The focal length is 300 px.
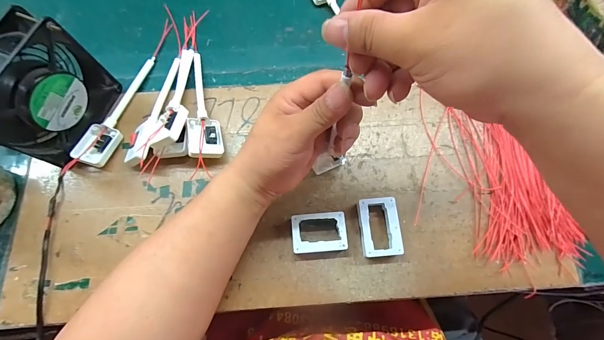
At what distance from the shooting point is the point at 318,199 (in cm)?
34.1

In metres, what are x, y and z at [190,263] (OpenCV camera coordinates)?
(-0.094, 0.079, 0.252)

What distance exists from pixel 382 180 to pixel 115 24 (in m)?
0.412

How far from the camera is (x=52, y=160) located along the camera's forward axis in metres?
0.316

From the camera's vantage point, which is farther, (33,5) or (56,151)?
(33,5)

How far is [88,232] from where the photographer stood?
32.8 centimetres

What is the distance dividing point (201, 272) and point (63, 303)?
0.172 m

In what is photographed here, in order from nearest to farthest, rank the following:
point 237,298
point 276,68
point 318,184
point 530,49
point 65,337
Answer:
point 530,49 < point 65,337 < point 237,298 < point 318,184 < point 276,68

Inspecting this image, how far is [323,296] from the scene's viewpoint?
0.311 m

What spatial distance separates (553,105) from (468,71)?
3.9 centimetres

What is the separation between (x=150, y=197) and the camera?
341 mm

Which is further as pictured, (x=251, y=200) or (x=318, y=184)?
(x=318, y=184)

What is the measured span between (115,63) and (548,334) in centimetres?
83.3

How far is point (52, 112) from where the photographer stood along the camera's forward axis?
302 mm

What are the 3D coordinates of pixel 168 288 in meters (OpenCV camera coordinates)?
(-0.109, 0.096, 0.243)

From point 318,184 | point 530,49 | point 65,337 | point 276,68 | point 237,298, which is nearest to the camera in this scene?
point 530,49

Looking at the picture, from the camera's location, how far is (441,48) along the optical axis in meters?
0.141

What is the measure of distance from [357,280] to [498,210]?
0.172 m

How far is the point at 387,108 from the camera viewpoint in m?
0.370

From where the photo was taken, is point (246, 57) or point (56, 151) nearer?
point (56, 151)

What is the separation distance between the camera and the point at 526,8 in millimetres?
126

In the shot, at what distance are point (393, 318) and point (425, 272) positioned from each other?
0.416 feet

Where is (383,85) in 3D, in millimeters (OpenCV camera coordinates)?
(52, -54, 192)
